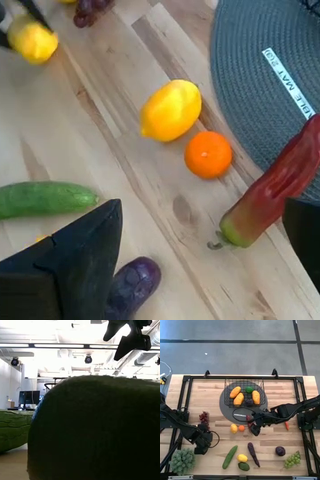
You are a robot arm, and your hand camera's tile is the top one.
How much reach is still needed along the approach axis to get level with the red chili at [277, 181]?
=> Roughly 12.0 cm
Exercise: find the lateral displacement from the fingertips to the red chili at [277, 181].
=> 7.2 cm to the right
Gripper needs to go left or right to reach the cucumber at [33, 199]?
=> Left
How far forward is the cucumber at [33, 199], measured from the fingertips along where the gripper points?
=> Roughly 16.9 cm
